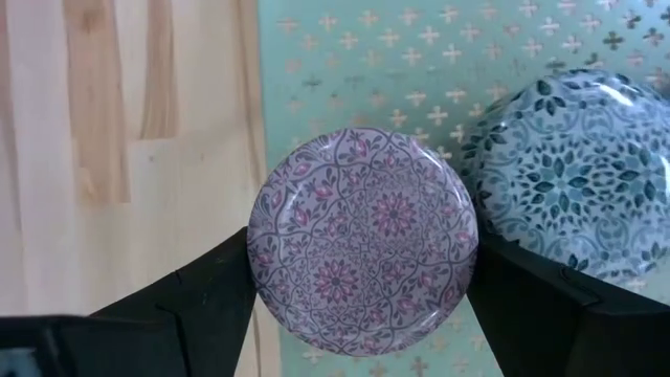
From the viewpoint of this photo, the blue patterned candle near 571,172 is 3.5 in away.
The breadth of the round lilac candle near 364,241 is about 2.4 in.
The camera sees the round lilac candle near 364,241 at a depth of 3.5 in.
